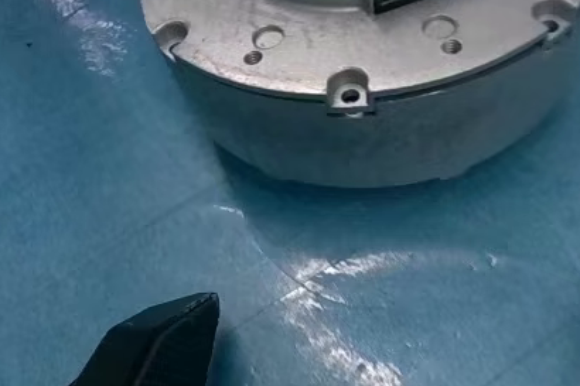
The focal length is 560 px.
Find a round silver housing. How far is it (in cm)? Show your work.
Pixel: (354, 45)
Edge pixels: (161, 47), (579, 47)
Apparent size = 579 - 161 = 418 px
True size ~ 7.5 cm
Depth = focal length * true size / apparent size = 560 * 7.5 / 418 = 10.0 cm
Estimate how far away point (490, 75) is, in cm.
9.0
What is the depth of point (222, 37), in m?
0.097
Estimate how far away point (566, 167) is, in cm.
11.8
